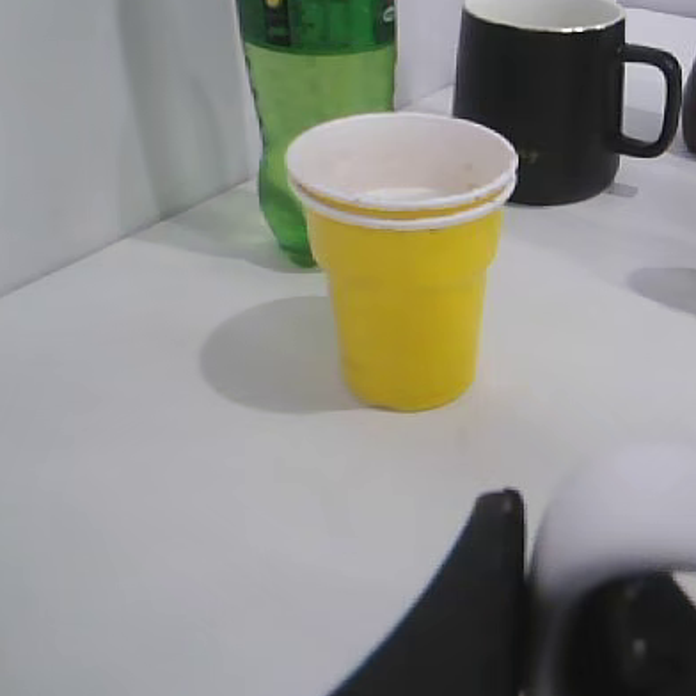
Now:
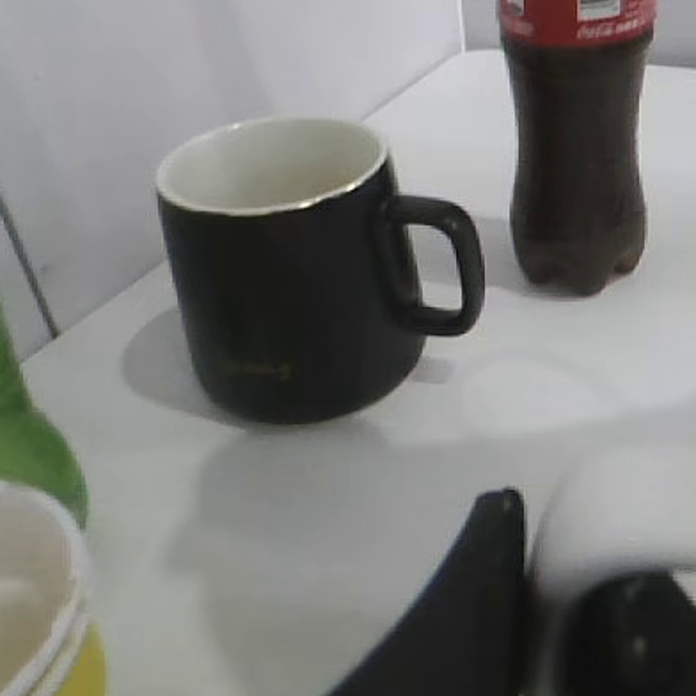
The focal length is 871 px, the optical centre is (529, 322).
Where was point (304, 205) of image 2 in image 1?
[567, 31]
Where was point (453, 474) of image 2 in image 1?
[643, 244]
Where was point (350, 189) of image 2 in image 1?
[600, 28]
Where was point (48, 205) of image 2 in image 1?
hidden
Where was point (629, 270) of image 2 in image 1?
out of view
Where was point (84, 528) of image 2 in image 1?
hidden
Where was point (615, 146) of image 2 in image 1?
out of view
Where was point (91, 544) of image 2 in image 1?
hidden
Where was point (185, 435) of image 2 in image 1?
hidden
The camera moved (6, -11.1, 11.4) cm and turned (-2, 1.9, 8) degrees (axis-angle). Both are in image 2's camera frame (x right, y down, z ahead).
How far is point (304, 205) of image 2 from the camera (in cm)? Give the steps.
In image 1: (567, 31)
Lens distortion: small
Corrected for the turn = (567, 31) rotated by (2, -1.9, -8) degrees = (495, -4)
Disparity in y = -4 - 205 = -209 px
Pixels from centre = -4 - 322 = -326 px
Depth = (focal length · move down - pixels from centre · move ahead) / disparity = (871 · (-11.1) - (-326) · 11.4) / (-209) = (-9668.1 - (-3716.4)) / (-209) = -5951.7 / (-209) = 28.5 cm
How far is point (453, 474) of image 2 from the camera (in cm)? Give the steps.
In image 1: (643, 244)
Lens distortion: small
Corrected for the turn = (643, 244) rotated by (2, -1.9, -8) degrees = (600, 201)
Disparity in y = 201 - 474 = -273 px
Pixels from centre = 201 - 322 = -121 px
Depth = (focal length · move down - pixels from centre · move ahead) / disparity = (871 · (-11.1) - (-121) · 11.4) / (-273) = (-9668.1 - (-1379.4)) / (-273) = -8288.7 / (-273) = 30.4 cm
